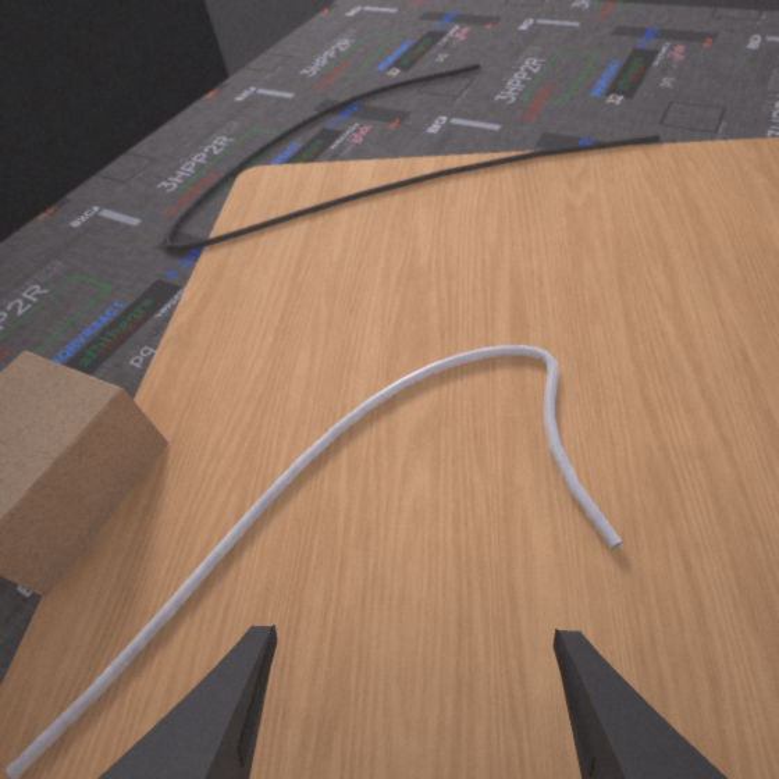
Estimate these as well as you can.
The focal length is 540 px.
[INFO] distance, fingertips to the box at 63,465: 12.7 centimeters.
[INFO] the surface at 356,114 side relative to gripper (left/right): Left.
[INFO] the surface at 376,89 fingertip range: 37.2 centimeters.
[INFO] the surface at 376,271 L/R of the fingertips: Left.
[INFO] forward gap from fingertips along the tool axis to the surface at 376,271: 17.3 centimeters.
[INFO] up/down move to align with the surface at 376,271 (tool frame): 5.4 centimeters up.
